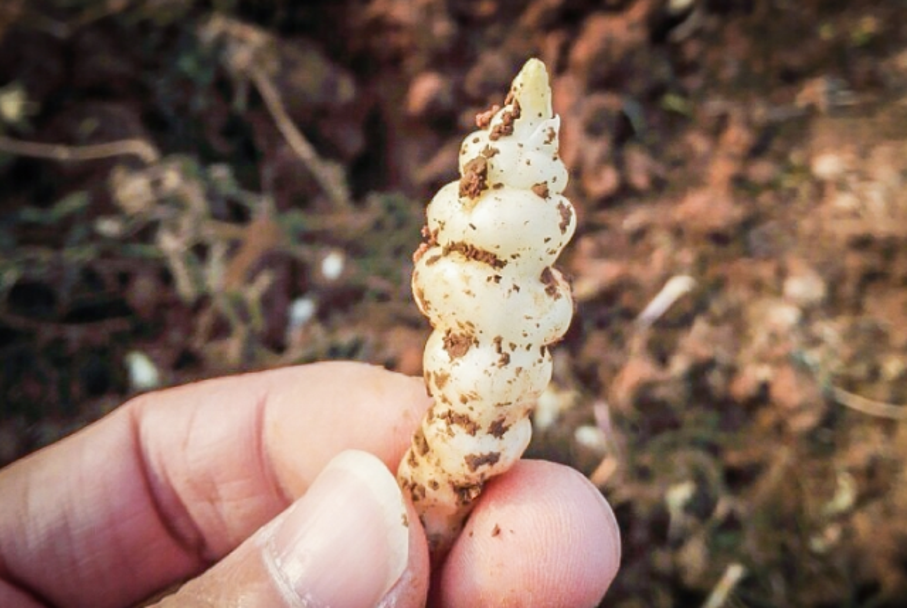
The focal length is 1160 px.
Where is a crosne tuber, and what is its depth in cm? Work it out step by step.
Location: (488, 302)
Endpoints: (437, 557), (534, 60)
Span in the image = √((534 − 437)² + (557 − 60)²) = 506 px
Real span ≈ 5.0 cm
Depth = focal length × real span / span in the image = 1160 × 5.0 / 506 = 11.5 cm
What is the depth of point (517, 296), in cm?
11.3
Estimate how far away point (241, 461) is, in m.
0.15
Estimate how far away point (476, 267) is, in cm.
11.3
